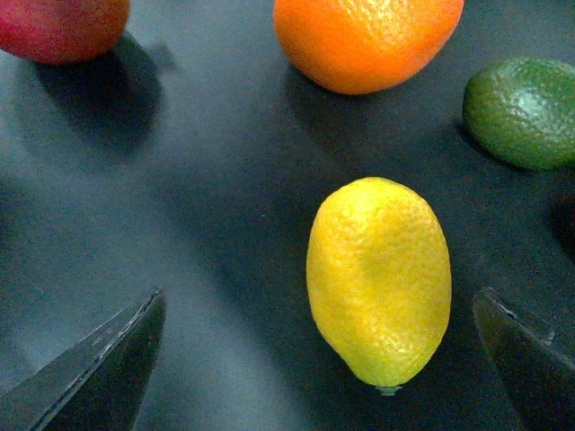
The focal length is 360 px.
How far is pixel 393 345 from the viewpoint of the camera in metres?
0.124

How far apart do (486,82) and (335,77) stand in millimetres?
82

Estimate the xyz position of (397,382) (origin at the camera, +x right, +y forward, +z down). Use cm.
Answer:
(4.0, 13.0, 5.9)

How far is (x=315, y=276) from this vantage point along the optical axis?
14.2cm

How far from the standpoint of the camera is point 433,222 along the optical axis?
140 mm

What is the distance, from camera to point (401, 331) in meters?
0.124

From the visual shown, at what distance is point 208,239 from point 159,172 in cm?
4.5

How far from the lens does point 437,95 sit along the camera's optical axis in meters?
0.239

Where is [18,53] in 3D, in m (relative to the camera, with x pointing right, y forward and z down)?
(-0.130, 0.172, -0.081)

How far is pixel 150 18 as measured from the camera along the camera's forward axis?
0.223 m

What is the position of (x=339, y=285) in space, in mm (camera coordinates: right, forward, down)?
(19, 131, 24)

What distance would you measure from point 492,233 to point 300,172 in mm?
116

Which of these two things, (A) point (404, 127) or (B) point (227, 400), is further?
(A) point (404, 127)

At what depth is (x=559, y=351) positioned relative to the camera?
0.239 feet

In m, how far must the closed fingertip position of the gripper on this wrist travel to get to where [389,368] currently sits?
0.048

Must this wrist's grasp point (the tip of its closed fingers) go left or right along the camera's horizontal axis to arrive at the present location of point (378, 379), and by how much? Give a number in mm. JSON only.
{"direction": "right", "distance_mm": 26}

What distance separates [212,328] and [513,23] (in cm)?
32.7

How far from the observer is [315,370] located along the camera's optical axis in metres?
0.160

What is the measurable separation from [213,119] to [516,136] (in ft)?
0.541

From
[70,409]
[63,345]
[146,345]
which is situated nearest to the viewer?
[70,409]

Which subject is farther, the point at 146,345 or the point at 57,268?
the point at 57,268

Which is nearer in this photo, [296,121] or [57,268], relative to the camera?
[57,268]

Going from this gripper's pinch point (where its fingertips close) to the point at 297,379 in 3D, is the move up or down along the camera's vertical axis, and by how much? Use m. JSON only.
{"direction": "down", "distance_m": 0.048}

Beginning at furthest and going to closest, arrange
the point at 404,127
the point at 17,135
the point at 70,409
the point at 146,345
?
the point at 404,127, the point at 17,135, the point at 146,345, the point at 70,409

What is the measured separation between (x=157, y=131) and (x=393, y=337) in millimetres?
157

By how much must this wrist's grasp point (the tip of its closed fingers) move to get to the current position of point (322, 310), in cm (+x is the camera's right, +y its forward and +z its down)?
(0.6, 3.8, 1.2)

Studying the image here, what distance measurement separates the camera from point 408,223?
133 mm
